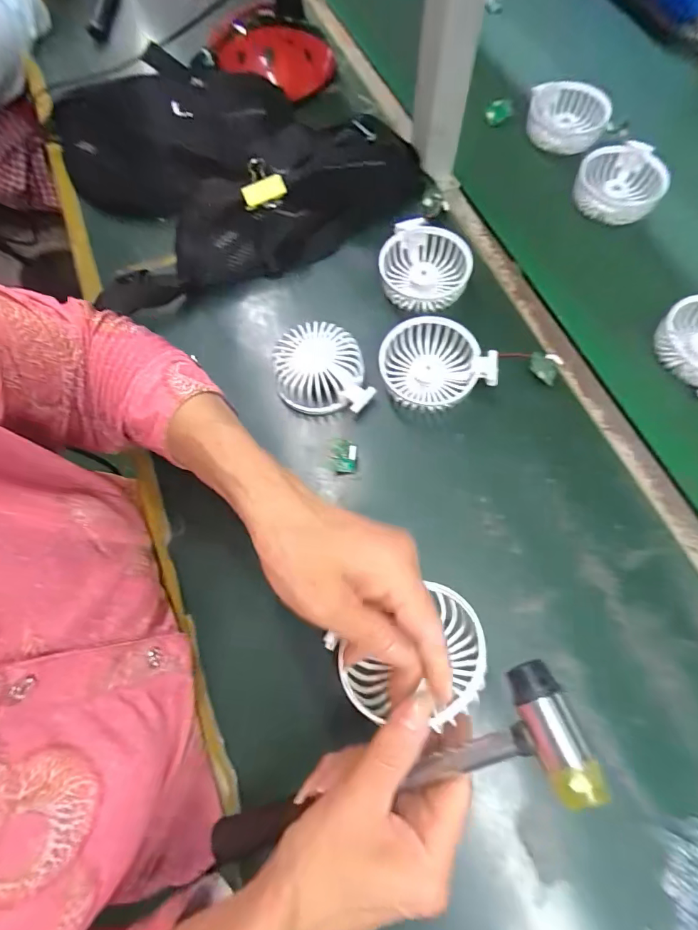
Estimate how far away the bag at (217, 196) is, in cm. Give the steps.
Endpoints: (86, 201), (386, 124)
Physical size: about 34.7 cm
Size in the image = sqrt((386 - 86)^2 + (201 - 124)^2) = 310 px
Focal length: about 450 px
Depth = focal length * physical size / size in the image = 450 * 34.7 / 310 = 50.4 cm
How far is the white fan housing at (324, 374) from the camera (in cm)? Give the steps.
Endpoints: (276, 389), (375, 389)
Physical size: about 9.3 cm
Size in the image = 375 - 276 = 99 px
Depth = focal length * physical size / size in the image = 450 * 9.3 / 99 = 42.3 cm
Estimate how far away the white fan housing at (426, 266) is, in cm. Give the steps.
Endpoints: (377, 263), (473, 263)
Physical size: about 9.9 cm
Size in the image = 473 - 377 = 96 px
Depth = focal length * physical size / size in the image = 450 * 9.9 / 96 = 46.4 cm
